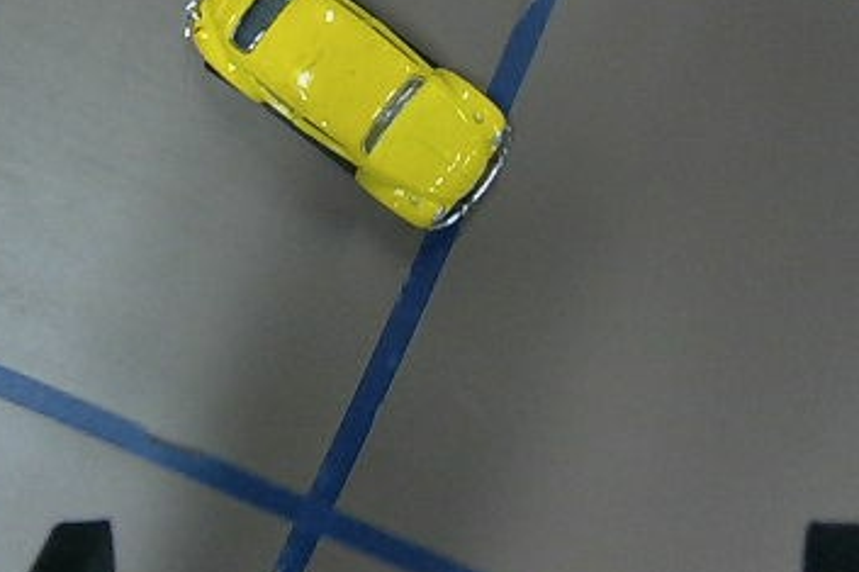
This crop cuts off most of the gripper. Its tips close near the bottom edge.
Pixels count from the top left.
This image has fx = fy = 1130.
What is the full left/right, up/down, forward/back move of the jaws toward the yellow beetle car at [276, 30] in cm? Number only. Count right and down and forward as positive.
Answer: (-4, -7, 19)
